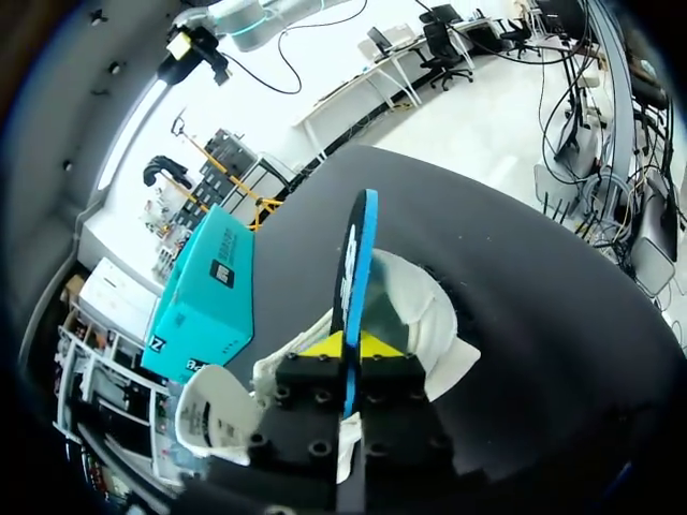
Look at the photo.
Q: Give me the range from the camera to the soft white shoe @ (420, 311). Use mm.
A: 108
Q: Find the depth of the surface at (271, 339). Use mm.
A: 320
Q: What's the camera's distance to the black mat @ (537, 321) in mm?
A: 127
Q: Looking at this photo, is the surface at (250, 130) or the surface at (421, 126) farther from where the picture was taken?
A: surface at (250, 130)
